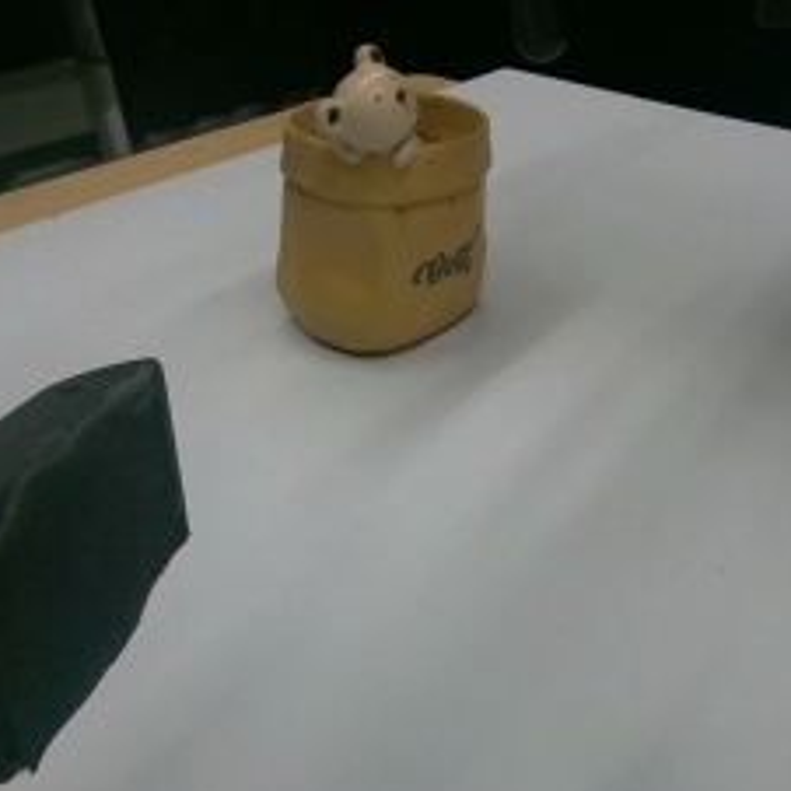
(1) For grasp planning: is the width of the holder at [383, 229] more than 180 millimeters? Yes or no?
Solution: No.
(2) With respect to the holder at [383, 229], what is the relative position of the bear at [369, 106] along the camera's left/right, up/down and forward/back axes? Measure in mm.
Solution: 0 millimeters to the left, 30 millimeters up, 31 millimeters back.
